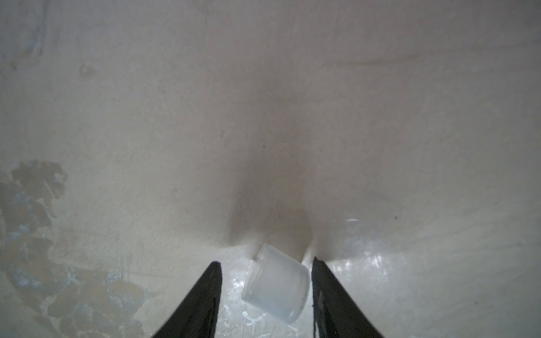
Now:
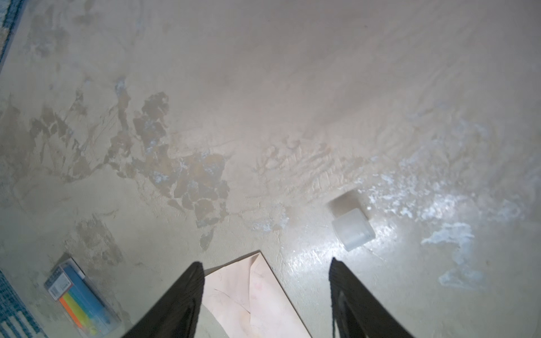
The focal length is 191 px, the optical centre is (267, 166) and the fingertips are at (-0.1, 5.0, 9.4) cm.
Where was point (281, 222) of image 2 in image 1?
out of view
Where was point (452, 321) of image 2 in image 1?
out of view
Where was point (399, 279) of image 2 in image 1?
out of view
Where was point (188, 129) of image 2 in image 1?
[93, 233]
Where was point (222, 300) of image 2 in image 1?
out of view
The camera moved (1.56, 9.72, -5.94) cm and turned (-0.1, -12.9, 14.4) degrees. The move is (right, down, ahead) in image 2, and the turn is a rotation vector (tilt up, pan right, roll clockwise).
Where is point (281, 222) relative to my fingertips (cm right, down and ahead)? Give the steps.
In image 1: out of view, so can't triangulate
Depth by eye ≈ 19.2 cm
Right of the camera ≈ 1.4 cm
Down from the camera ≈ 5.2 cm
From the fingertips = (right, down, depth) - fingertips = (1.4, 5.2, 19.2) - (-0.1, 5.0, 9.4) = (1.5, 0.2, 9.8) cm
Would the fingertips close on that exact spot? no
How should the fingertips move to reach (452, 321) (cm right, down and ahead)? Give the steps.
In image 1: out of view, so can't triangulate
Depth by eye ≈ 16.7 cm
Right of the camera ≈ 16.3 cm
Down from the camera ≈ 12.7 cm
From the fingertips = (right, down, depth) - fingertips = (16.3, 12.7, 16.7) - (-0.1, 5.0, 9.4) = (16.4, 7.7, 7.3) cm
Would the fingertips close on that exact spot? no
